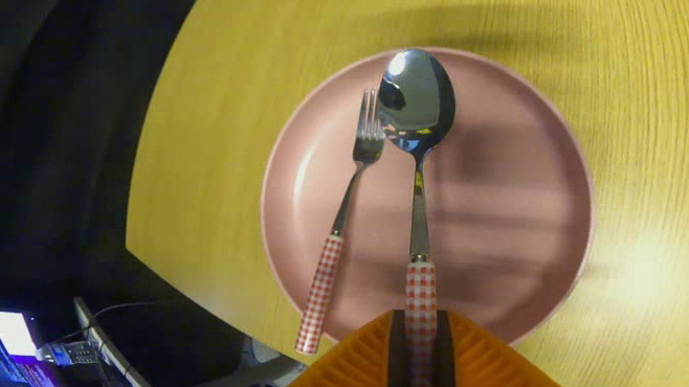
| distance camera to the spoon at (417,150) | 18.3 cm |
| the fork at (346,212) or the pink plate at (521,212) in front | the pink plate |
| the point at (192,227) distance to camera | 32.7 cm |
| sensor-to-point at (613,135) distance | 15.2 cm |
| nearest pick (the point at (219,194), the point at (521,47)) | the point at (521,47) |
